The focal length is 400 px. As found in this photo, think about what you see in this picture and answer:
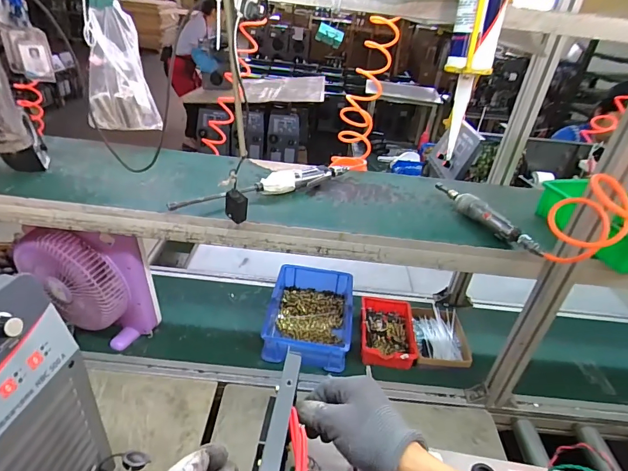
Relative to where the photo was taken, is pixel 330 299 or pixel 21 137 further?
pixel 330 299

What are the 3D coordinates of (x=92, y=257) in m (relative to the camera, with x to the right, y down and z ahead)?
(-0.463, 0.047, 0.827)

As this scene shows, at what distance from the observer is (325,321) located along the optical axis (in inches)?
41.95

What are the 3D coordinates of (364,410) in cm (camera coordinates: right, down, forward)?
(4.3, 15.0, 33.7)

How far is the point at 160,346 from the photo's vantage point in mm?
964

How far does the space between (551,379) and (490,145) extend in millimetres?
761

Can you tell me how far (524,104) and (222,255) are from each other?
93.8cm

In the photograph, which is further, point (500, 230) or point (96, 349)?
point (96, 349)

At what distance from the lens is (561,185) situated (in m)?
0.77

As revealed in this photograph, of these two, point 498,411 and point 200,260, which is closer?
point 498,411

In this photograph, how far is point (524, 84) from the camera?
0.87 m

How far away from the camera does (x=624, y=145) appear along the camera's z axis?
1.861 feet

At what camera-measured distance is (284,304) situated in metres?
1.11

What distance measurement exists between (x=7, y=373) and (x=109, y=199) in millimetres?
382

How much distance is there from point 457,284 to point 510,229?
48.4cm

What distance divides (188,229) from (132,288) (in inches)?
10.49

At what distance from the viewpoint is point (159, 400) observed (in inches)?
33.11

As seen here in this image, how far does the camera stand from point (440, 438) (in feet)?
2.81

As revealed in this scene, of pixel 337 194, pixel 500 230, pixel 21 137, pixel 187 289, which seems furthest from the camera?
pixel 187 289

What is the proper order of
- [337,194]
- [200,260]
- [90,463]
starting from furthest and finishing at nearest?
[200,260]
[337,194]
[90,463]

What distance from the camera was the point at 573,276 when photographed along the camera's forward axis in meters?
0.71

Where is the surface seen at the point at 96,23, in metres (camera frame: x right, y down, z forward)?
(-0.478, -0.465, 0.868)

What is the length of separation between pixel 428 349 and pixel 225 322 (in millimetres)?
538
